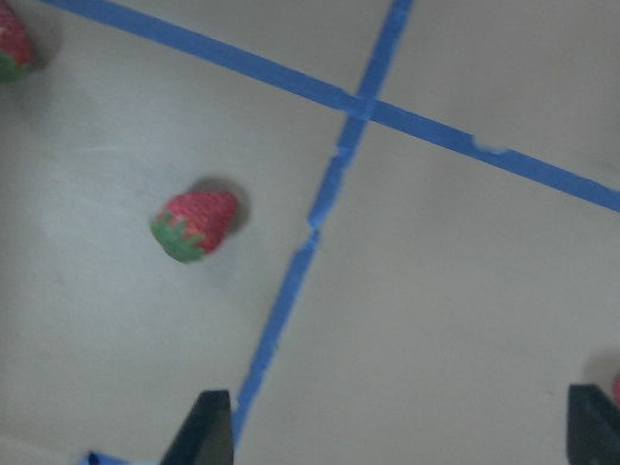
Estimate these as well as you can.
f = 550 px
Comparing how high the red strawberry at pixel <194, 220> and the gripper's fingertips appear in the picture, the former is higher.
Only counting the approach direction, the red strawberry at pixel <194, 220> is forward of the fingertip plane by 8.3 cm.
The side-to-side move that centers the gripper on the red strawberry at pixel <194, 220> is 8.2 cm to the left.
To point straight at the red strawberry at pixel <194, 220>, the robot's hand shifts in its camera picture up.
